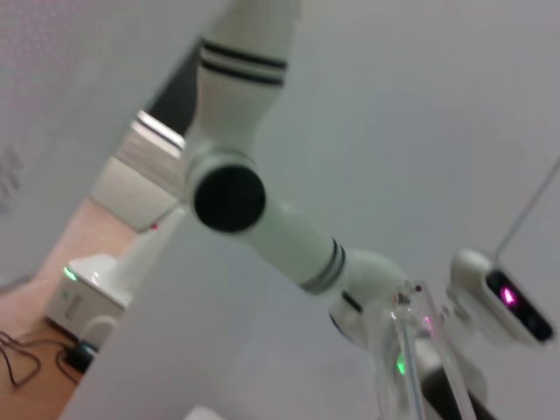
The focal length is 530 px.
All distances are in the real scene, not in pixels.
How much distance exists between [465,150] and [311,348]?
340 mm

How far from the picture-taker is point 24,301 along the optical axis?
6.732 feet

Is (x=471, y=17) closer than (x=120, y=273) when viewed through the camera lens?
Yes

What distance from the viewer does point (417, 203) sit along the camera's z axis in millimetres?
716

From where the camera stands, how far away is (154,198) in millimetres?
4100

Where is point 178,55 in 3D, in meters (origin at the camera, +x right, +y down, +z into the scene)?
(-0.059, -0.086, 0.292)

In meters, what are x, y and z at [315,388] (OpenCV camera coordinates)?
(0.041, 0.245, 0.735)

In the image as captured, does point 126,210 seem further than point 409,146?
Yes

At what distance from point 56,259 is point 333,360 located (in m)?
2.02

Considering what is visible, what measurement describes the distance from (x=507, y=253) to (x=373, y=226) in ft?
0.58

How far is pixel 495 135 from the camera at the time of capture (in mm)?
703

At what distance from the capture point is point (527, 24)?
27.32 inches

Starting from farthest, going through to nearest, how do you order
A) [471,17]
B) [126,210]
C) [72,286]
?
[126,210]
[72,286]
[471,17]

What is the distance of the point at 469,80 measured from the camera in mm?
704

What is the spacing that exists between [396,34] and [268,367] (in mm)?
487

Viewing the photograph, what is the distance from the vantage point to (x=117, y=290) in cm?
206.4

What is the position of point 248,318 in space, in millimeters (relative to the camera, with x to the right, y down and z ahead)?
(-53, 149, 742)

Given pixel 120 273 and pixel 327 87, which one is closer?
pixel 327 87

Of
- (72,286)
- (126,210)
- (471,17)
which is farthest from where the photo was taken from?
(126,210)

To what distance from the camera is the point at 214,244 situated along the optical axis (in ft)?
2.44

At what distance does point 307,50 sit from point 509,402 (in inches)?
21.40

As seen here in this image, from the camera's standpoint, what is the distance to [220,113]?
17.03 inches

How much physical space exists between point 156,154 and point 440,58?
451.6 centimetres
